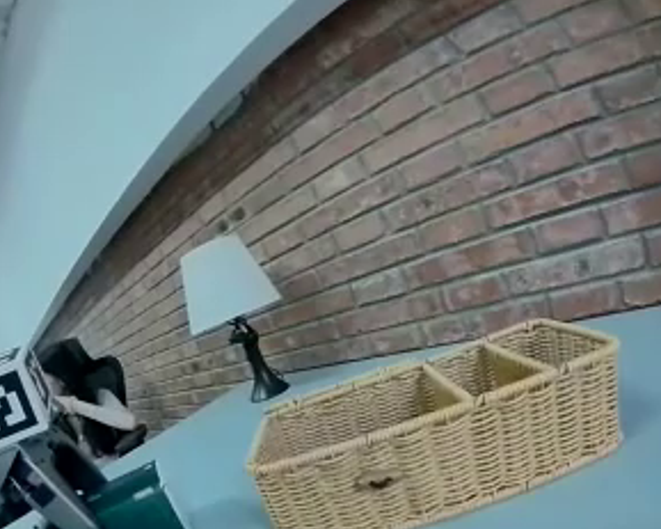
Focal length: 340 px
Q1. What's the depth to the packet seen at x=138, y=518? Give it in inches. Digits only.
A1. 8.8

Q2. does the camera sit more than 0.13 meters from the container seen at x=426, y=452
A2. yes

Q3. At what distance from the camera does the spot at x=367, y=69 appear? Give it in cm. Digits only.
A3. 69.5

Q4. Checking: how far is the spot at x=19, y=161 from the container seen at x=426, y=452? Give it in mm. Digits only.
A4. 2140

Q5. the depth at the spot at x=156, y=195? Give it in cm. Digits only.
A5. 107.4

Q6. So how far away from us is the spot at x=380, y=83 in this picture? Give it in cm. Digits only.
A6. 68.7

